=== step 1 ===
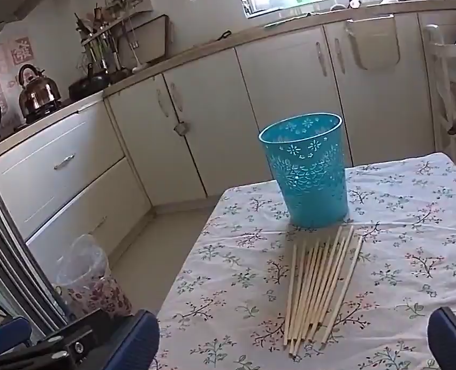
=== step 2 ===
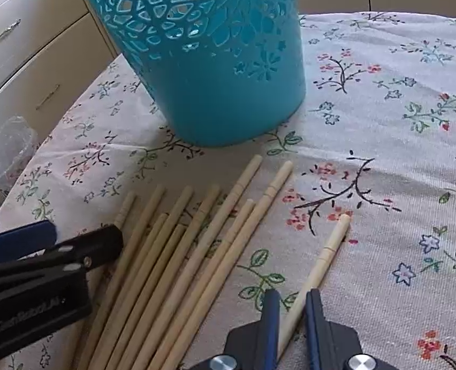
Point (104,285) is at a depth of 0.165 m.
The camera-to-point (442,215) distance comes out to 0.123 m.
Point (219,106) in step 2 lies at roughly 0.180 m from the camera.
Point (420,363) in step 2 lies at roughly 0.088 m from the camera.
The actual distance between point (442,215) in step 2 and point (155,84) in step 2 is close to 0.161 m.
